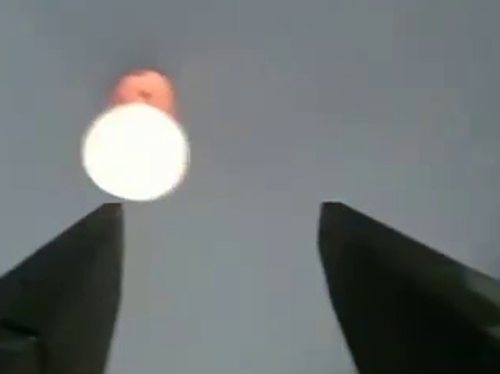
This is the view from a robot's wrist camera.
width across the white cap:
3cm.
